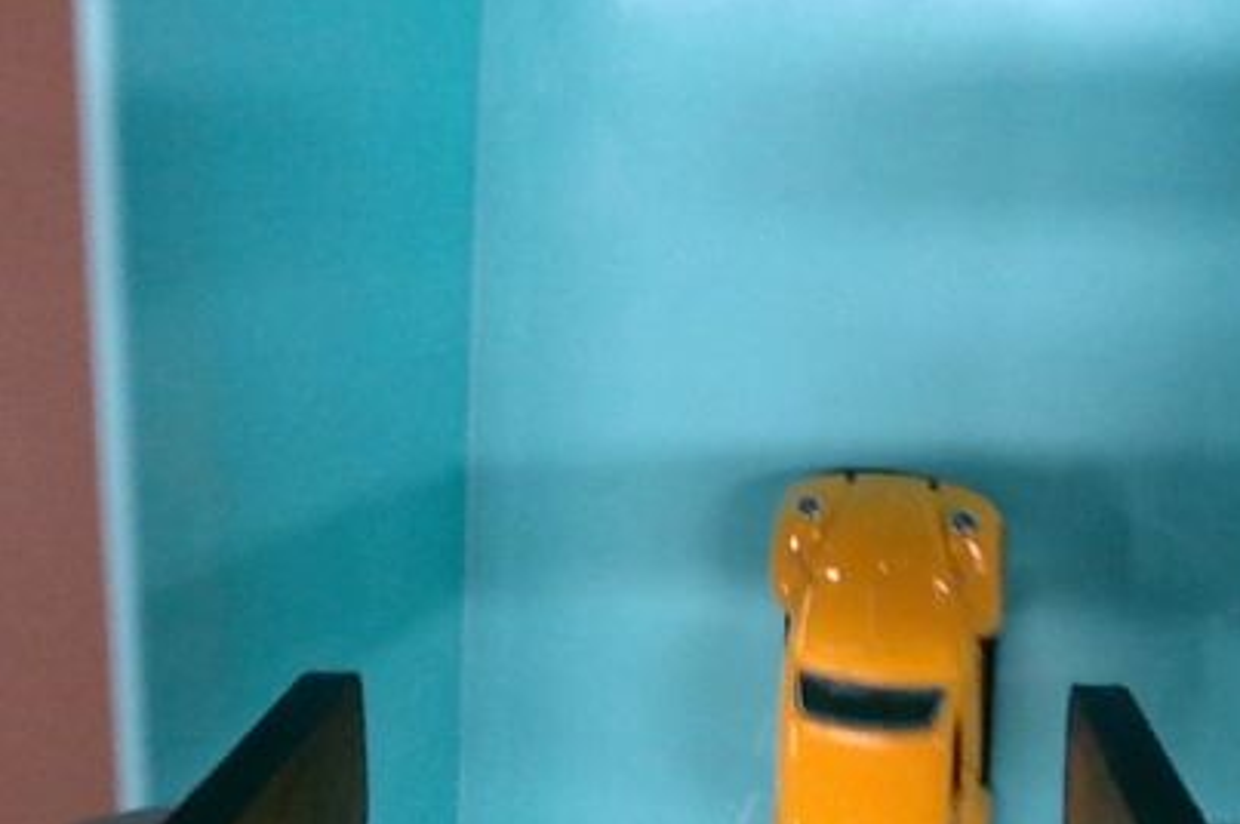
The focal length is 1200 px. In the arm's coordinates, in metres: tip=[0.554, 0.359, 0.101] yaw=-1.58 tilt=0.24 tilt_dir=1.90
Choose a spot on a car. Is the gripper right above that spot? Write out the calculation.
Car: pixel (884, 558)
Where the gripper would land: (834, 542)
Offset right in the image ≈ 0.010 m
Offset up in the image ≈ -0.003 m
Image right, in the arm's axes = (cos(yaw), sin(yaw)) = (cos(-1.58), sin(-1.58)) = (-0.009, -1.000)
Image up, in the arm's axes = (-sin(yaw), cos(yaw)) = (1.000, -0.009)
Move = offset right × image right + offset up × image up = 0.010 × (-0.009, -1.000) + (-0.003) × (1.000, -0.009) = (-0.003, -0.010) m
New position = tip + move = (0.554, 0.359) + (-0.003, -0.010) = (0.551, 0.349) m
Distance to move = √((-0.003)² + (-0.010)²) = 0.010 m
Lined up (within 0.02 m)? 0.010 < 0.02, so yes
